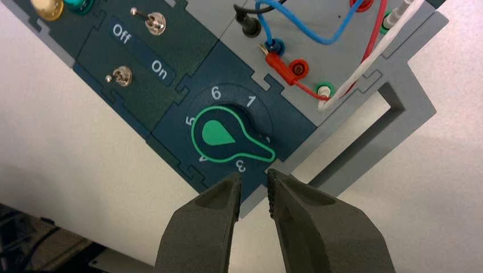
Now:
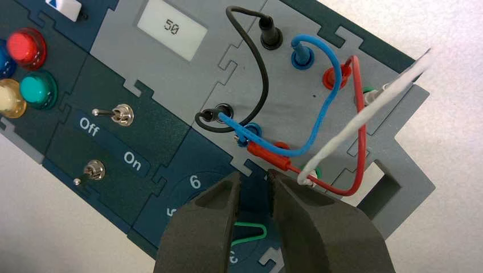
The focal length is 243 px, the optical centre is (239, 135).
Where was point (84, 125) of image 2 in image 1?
[116, 32]
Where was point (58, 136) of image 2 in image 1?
[91, 41]
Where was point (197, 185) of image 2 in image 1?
[217, 96]
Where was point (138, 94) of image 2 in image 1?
[172, 4]
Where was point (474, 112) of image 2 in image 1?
out of view
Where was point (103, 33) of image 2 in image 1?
out of view
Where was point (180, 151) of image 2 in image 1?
[206, 62]
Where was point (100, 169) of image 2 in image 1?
[128, 75]
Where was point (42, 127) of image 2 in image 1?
[76, 32]
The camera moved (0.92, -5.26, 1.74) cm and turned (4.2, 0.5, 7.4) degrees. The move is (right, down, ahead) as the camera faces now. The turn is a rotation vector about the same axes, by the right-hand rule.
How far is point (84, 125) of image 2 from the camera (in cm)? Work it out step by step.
In image 1: (116, 32)
Lens distortion: small
With the camera's turn undone = (116, 32) rotated by (-4.2, -0.5, -7.4) degrees = (106, 68)
Shift in y = 68 - 125 = -57 px
Pixels from centre = 68 - 135 = -67 px
Depth = (focal length × move down - pixels from centre × move ahead) / shift = (243 × (-5.26) - (-67) × 1.74) / (-57) = (-1278.18 - (-116.58)) / (-57) = -1161.6 / (-57) = 20.4 cm
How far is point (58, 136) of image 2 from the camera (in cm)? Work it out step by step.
In image 1: (91, 41)
Lens distortion: small
With the camera's turn undone = (91, 41) rotated by (-4.2, -0.5, -7.4) degrees = (82, 80)
Shift in y = 80 - 136 = -56 px
Pixels from centre = 80 - 135 = -55 px
Depth = (focal length × move down - pixels from centre × move ahead) / shift = (243 × (-5.26) - (-55) × 1.74) / (-56) = (-1278.18 - (-95.7)) / (-56) = -1182.48 / (-56) = 21.1 cm
